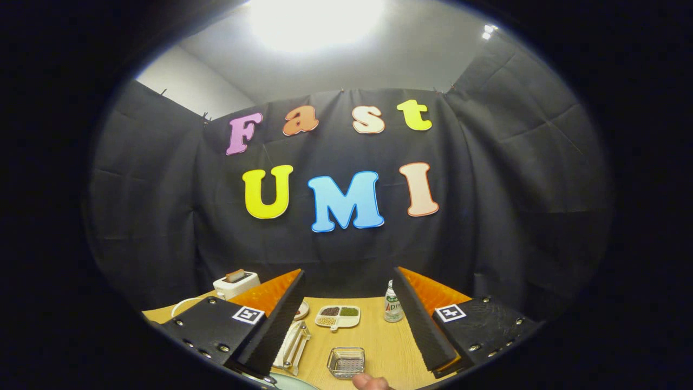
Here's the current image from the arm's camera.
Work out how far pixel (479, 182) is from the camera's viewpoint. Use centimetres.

71.6 centimetres

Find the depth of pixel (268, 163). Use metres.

0.839 metres

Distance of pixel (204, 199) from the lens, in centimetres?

81.8 centimetres

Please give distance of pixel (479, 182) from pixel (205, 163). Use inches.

63.3 inches

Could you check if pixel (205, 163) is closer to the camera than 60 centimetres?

no

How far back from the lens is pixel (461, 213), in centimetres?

76.6 centimetres

